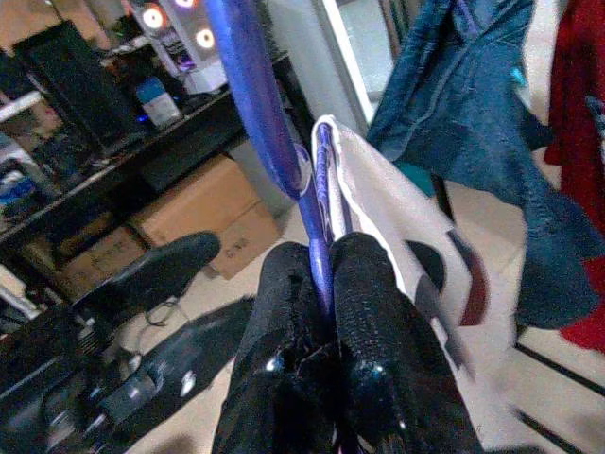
Which of these is closer to the viewer: the point at (64, 332) or the point at (381, 263)?
=> the point at (381, 263)
When you look at this photo, can you tell me which of the two, the point at (149, 38) or the point at (386, 93), is positioned farther away from the camera that took it?
=> the point at (149, 38)
Depth of the point at (43, 204) from the viewer?
=> approx. 107.3 cm
